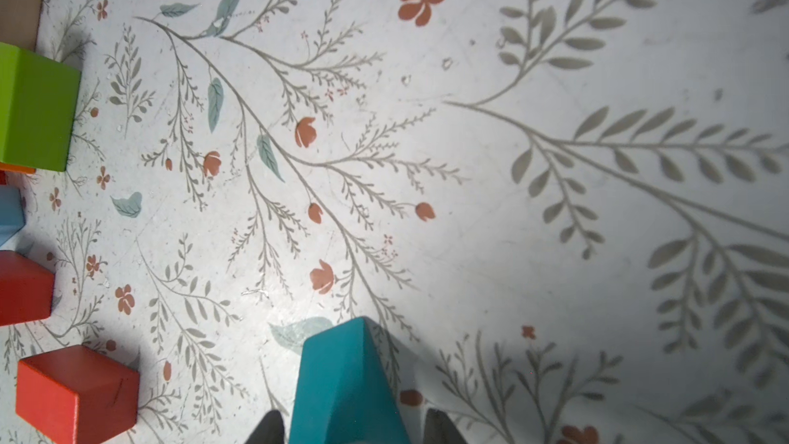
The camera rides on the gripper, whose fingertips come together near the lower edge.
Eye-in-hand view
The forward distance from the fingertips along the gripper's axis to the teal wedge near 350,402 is 1 centimetre.
